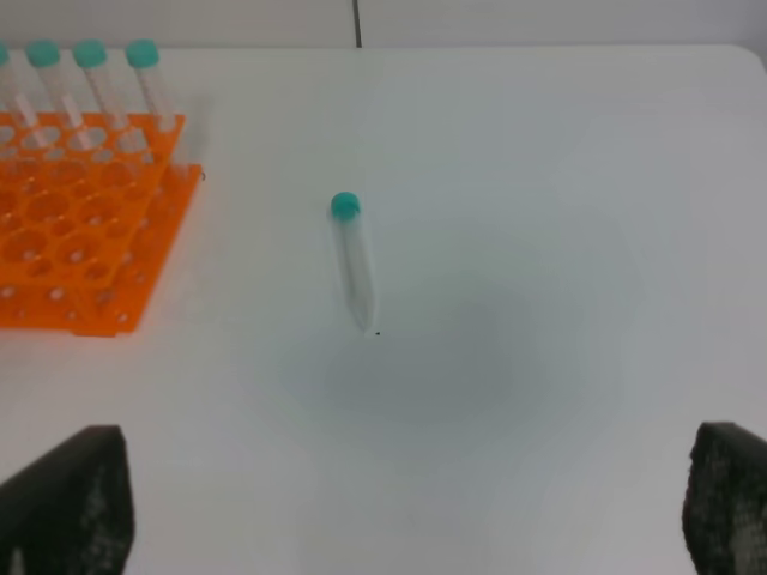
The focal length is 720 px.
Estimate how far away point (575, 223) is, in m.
0.53
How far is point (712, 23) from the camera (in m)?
0.67
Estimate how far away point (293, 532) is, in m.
0.38
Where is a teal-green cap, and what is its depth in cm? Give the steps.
Position in the image: (142, 54)
Endpoints: (126, 53), (157, 53)
Apparent size = 157 - 126 = 31 px
Real size ~ 2.0 cm
Distance = focal length * real size / apparent size = 720 * 2.0 / 31 = 46.5 cm
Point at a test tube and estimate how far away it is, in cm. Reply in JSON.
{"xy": [43, 56], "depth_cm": 48.3}
